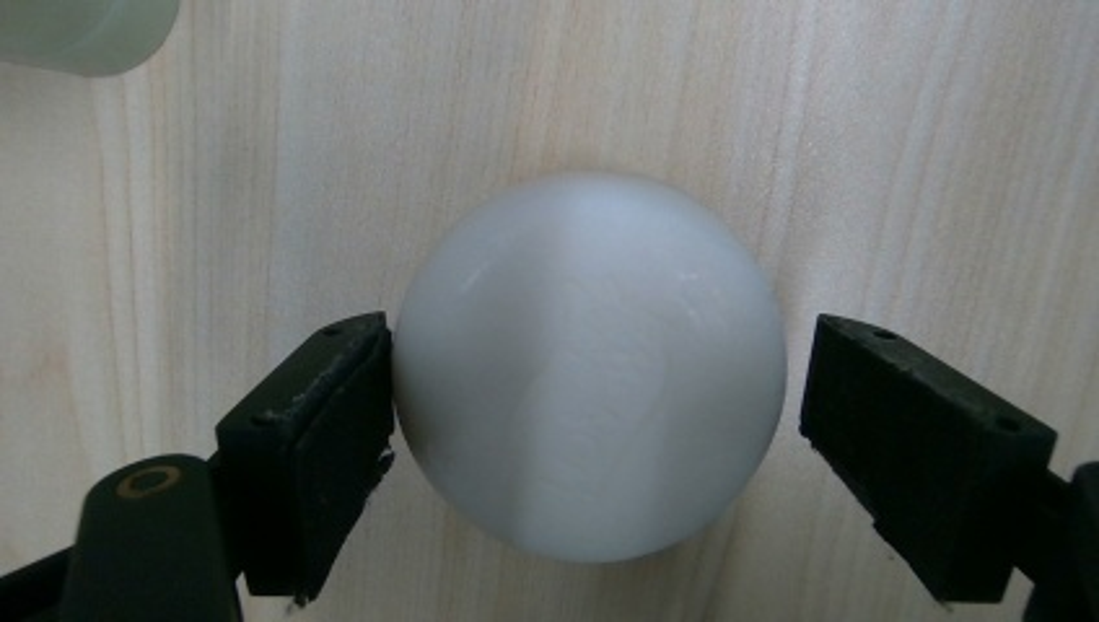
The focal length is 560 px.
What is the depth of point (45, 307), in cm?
12.8
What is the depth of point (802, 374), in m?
0.123
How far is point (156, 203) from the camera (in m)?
0.123
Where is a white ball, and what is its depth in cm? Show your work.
Pixel: (589, 351)
Edge pixels: (395, 368), (784, 368)
Apparent size = 784 - 395 = 389 px
True size ≈ 5.8 cm
Depth = focal length × true size / apparent size = 560 × 5.8 / 389 = 8.3 cm
